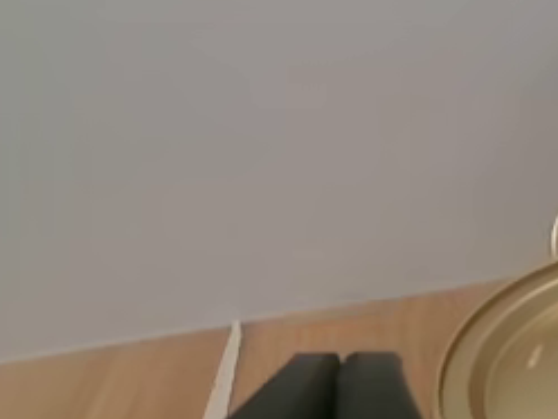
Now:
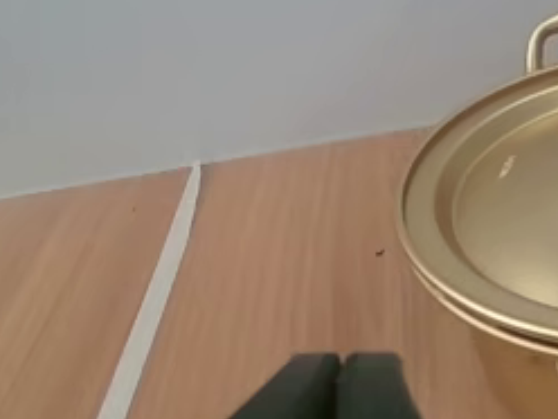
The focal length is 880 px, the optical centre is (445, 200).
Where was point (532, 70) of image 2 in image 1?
[556, 255]
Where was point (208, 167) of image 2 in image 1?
[248, 327]
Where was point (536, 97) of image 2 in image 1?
out of view
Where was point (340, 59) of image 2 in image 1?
[374, 227]
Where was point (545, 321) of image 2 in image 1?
out of view
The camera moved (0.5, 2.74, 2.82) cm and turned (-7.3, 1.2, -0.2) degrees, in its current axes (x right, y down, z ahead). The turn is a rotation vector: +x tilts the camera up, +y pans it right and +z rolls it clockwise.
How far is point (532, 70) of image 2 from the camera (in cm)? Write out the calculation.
In image 1: (556, 255)
Lens distortion: small
Corrected for the turn = (556, 255) rotated by (7.3, -1.2, 0.2) degrees = (537, 143)
Parallax in y = 143 − 70 = 73 px
Pixels from centre = 143 − 200 = -57 px
Depth = (focal length × move down − pixels from centre × move ahead) ÷ parallax = (880 × 2.74 − (-57) × 2.82) ÷ 73 = (2411.2 − (-160.74)) ÷ 73 = 2571.94 ÷ 73 = 35.2 cm
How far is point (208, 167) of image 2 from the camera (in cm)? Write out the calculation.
In image 1: (248, 327)
Lens distortion: small
Corrected for the turn = (248, 327) rotated by (7.3, -1.2, 0.2) degrees = (230, 214)
Parallax in y = 214 − 167 = 47 px
Pixels from centre = 214 − 200 = 14 px
Depth = (focal length × move down − pixels from centre × move ahead) ÷ parallax = (880 × 2.74 − 14 × 2.82) ÷ 47 = (2411.2 − 39.48) ÷ 47 = 2371.72 ÷ 47 = 50.5 cm
